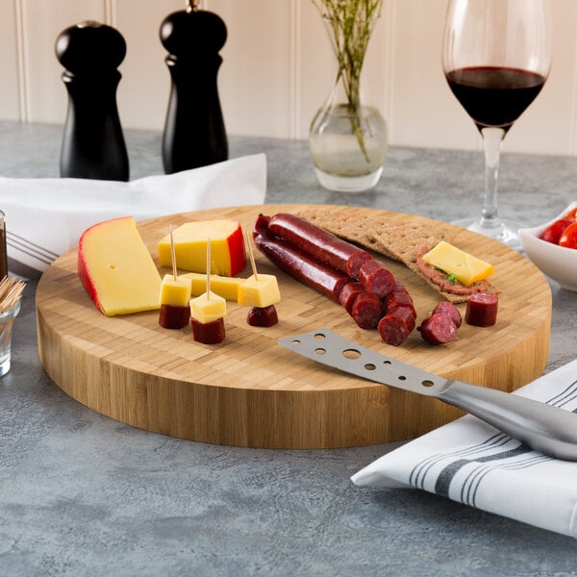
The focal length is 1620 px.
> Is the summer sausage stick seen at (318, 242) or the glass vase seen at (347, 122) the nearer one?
the summer sausage stick
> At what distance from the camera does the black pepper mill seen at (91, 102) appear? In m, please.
about 1.386 m
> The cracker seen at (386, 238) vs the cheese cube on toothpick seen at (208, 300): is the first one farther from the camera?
yes
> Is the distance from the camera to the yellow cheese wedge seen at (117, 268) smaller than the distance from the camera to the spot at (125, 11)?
yes
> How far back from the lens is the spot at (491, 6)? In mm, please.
about 1192 mm
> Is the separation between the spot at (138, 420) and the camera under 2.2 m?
yes
